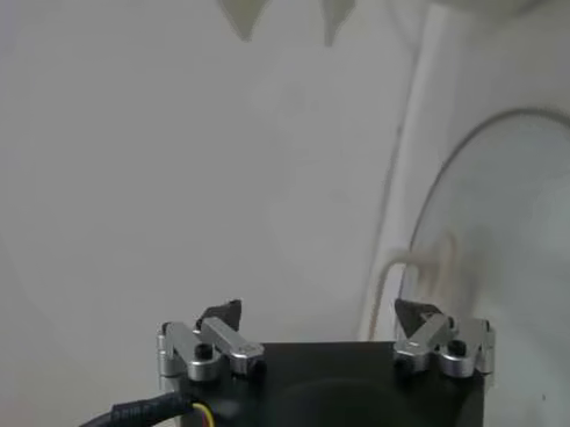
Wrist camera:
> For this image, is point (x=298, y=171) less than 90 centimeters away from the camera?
Yes
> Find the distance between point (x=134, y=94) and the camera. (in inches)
I'd estimate 22.9 inches.
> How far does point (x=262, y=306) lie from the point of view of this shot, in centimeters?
61.6 centimeters, roughly.
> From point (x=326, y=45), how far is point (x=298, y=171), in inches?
Estimated: 7.2 inches.
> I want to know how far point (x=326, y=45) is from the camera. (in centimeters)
About 54.4 centimeters.
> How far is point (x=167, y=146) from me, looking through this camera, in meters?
It's roughly 0.590 meters from the lens.
